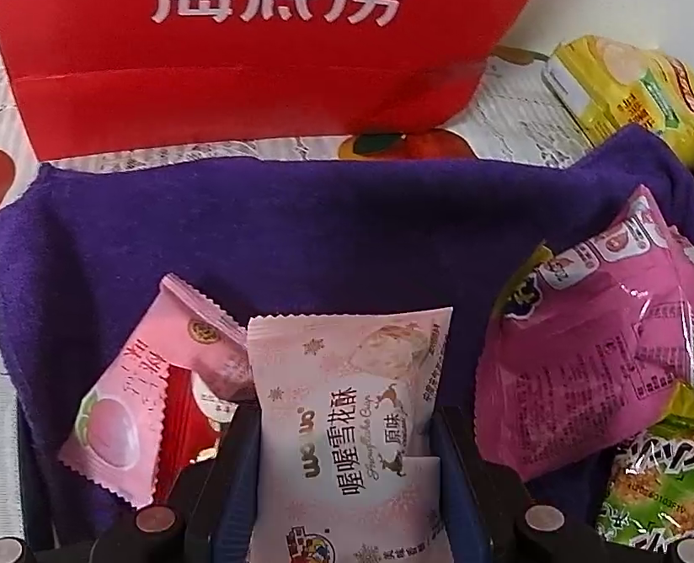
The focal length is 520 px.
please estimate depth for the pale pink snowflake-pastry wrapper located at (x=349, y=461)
Approx. 0.105 meters.

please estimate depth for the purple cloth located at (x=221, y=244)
Approx. 0.191 meters.

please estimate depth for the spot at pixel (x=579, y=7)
Approx. 0.333 meters.

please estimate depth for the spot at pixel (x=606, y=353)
Approx. 0.166 meters.

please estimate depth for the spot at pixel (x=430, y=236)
Approx. 0.223 meters.

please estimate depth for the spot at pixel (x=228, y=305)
Approx. 0.190 meters.

